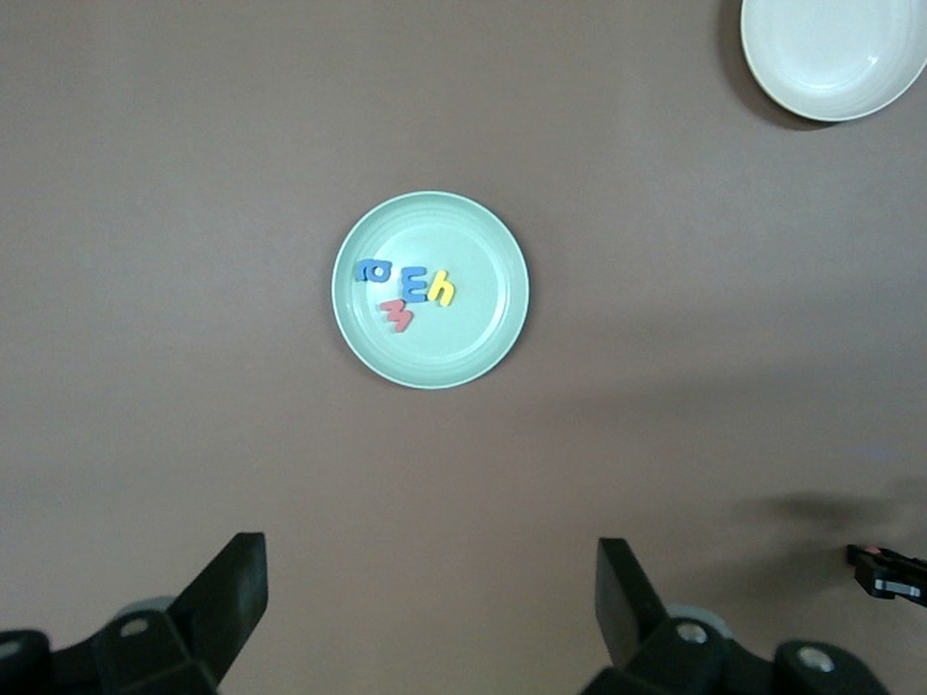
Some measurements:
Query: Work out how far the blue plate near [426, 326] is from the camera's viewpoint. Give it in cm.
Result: 59.2 centimeters.
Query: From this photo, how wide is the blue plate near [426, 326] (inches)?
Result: 7.9 inches.
